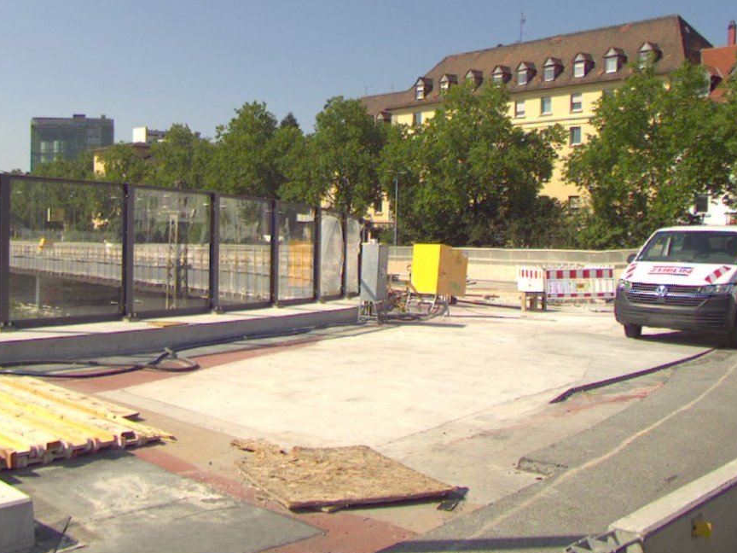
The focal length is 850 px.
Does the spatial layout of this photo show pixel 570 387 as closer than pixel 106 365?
No

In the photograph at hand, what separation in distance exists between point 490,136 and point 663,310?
219 ft

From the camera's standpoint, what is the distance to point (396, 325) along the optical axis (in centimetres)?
1541

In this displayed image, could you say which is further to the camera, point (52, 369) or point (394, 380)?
point (394, 380)

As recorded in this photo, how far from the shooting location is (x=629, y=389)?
10.1 m

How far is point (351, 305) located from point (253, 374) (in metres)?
7.45

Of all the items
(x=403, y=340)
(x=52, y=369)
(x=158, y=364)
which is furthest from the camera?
(x=403, y=340)

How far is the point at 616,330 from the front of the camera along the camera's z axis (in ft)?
55.0

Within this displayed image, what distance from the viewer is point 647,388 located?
10176 mm

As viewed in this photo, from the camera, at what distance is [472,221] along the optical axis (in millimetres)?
76213

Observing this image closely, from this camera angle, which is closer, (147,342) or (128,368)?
(128,368)

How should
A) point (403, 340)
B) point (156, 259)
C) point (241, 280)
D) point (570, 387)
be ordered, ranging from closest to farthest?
point (570, 387)
point (403, 340)
point (241, 280)
point (156, 259)

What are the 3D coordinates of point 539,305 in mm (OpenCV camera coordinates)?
(4347, 703, 23954)

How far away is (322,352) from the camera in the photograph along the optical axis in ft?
36.8

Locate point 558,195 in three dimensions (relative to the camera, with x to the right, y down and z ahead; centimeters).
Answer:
(1547, -660, 7636)

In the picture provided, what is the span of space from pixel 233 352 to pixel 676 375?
5.12 metres

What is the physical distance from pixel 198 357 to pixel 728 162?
66617 mm

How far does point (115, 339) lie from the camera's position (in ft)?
33.0

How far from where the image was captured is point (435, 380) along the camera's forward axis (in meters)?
9.73

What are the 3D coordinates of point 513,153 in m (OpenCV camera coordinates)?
(12.26, -10.48, 78.51)

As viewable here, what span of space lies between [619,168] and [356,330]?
5647 centimetres

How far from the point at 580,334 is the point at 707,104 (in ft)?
186

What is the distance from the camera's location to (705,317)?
48.7ft
